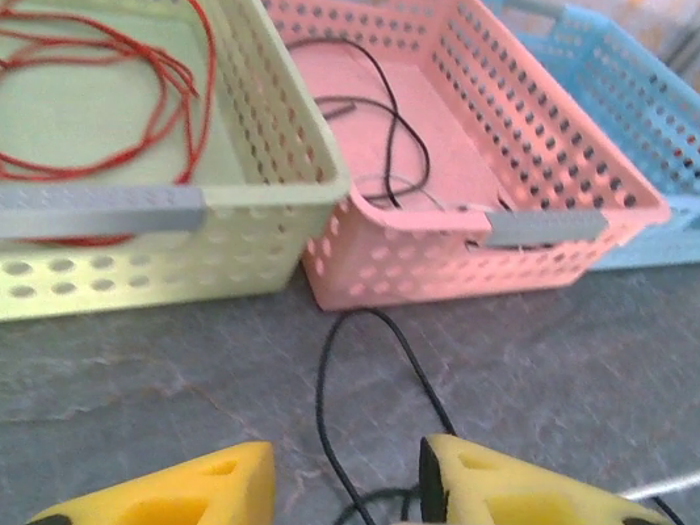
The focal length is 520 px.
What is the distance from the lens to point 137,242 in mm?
193

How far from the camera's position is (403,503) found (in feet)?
0.728

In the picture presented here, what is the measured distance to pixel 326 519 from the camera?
20.8 cm

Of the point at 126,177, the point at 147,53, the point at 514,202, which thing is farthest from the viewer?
the point at 514,202

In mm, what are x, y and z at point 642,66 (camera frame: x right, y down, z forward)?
(294, -197, 524)

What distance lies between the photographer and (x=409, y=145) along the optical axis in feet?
1.338

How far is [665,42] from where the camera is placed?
2.471 ft

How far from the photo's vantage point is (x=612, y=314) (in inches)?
14.30

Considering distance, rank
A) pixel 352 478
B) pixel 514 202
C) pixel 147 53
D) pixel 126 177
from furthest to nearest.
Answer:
1. pixel 514 202
2. pixel 147 53
3. pixel 126 177
4. pixel 352 478

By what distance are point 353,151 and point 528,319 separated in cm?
16.7

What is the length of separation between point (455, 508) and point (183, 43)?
0.400 metres

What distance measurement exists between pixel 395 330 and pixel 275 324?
0.062 metres

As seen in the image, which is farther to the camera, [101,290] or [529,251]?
[529,251]

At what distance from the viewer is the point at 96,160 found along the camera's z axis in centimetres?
28.5

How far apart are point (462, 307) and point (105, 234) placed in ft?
0.693

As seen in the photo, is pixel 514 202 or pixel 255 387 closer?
pixel 255 387

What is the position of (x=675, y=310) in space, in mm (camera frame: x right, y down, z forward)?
(248, 37, 394)

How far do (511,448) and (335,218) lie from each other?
5.79 inches

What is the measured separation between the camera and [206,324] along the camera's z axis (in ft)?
0.815

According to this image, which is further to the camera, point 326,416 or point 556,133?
point 556,133

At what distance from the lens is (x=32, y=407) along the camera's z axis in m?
0.197

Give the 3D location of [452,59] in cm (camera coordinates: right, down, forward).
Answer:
(9.1, -18.0, 46.2)

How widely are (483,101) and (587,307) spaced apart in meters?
0.188
